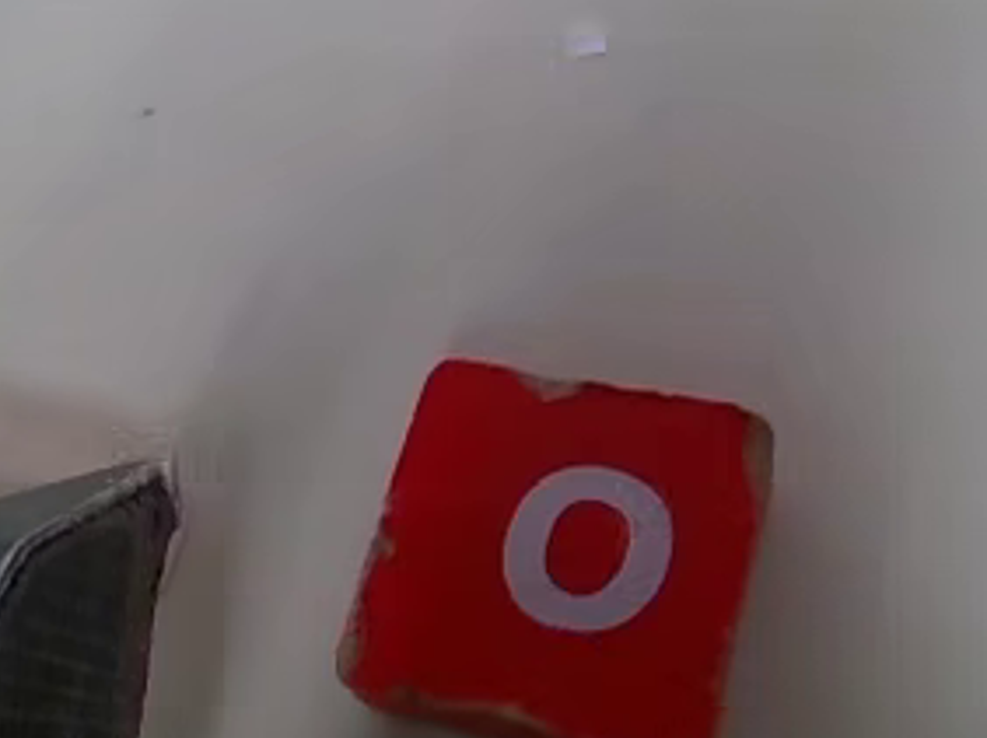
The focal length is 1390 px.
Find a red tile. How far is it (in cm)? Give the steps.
Pixel: (568, 533)
Opposite edges: (382, 517), (739, 600)
Apparent size = √((739 − 382)² + (600 − 517)²) = 367 px
Real size ≈ 2.7 cm
Depth = focal length × real size ÷ apparent size = 1390 × 2.7 ÷ 367 = 10.2 cm
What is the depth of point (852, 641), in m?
0.106
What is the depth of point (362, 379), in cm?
12.2
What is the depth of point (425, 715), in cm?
10.3
